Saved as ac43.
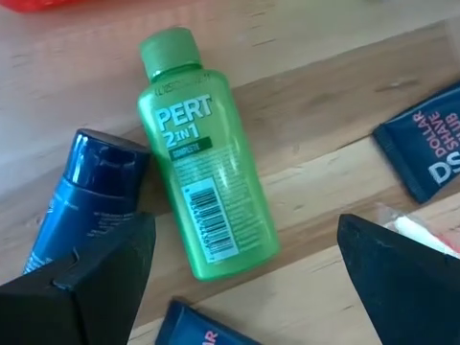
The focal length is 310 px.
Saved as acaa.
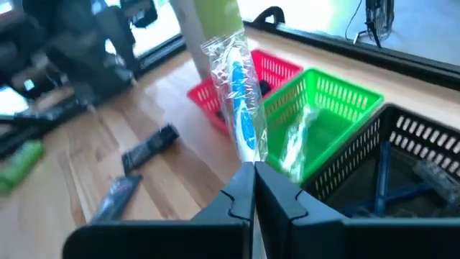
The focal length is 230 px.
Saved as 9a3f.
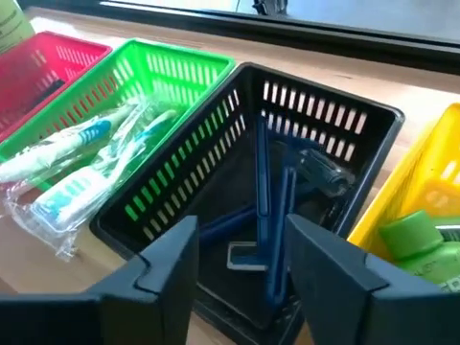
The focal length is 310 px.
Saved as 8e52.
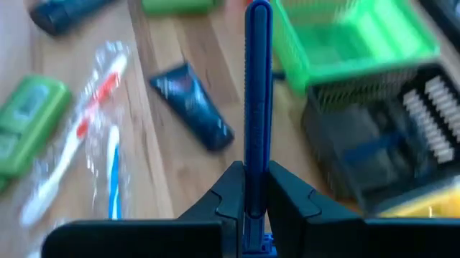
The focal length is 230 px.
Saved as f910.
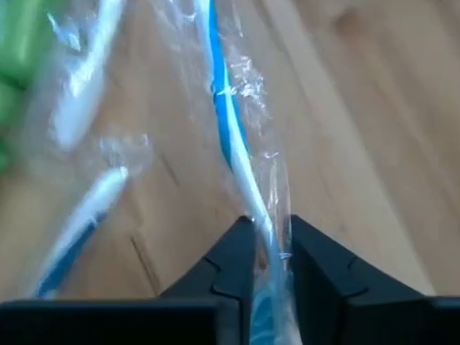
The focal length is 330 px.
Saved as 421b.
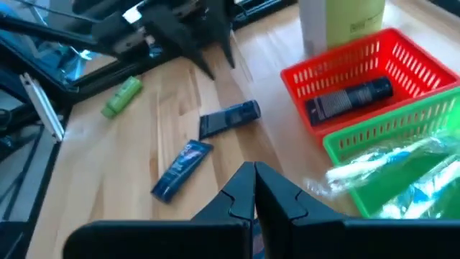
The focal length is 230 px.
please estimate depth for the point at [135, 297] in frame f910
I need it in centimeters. Approx. 13.0 centimetres
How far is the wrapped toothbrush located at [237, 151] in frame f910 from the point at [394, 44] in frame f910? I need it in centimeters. Approx. 7.3 centimetres
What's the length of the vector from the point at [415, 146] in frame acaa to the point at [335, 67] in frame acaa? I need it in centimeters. Approx. 20.3 centimetres
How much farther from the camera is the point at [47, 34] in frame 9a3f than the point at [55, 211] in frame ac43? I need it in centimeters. 19.9 centimetres
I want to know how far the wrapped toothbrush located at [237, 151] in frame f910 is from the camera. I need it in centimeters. Approx. 11.4 centimetres
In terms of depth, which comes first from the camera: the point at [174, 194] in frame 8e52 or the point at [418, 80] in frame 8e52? The point at [174, 194] in frame 8e52
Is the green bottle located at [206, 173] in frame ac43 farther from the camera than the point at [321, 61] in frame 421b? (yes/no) No
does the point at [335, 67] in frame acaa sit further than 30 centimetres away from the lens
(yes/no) Yes
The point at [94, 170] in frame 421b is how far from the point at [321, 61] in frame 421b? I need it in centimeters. Approx. 40.4 centimetres
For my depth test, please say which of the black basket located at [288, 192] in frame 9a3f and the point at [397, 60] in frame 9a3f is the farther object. The point at [397, 60] in frame 9a3f
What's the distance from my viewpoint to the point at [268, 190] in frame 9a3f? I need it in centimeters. Approx. 20.6 centimetres
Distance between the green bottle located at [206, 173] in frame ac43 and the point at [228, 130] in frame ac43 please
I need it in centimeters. Approx. 1.8 centimetres
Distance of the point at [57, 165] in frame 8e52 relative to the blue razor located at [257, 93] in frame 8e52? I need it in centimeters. Approx. 17.8 centimetres
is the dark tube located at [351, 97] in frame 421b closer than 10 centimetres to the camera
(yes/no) No
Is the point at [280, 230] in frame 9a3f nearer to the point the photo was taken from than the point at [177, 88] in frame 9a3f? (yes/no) Yes
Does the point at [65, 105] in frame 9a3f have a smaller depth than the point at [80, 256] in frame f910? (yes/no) No
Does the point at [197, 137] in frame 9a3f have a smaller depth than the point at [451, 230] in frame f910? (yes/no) No
